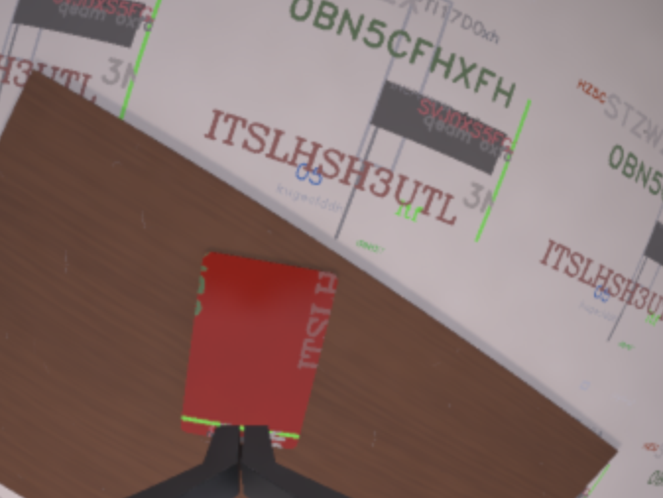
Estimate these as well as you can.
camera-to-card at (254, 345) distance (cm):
20.3
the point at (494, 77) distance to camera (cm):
18.9
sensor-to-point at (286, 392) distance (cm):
21.0
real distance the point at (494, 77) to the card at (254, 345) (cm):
14.7
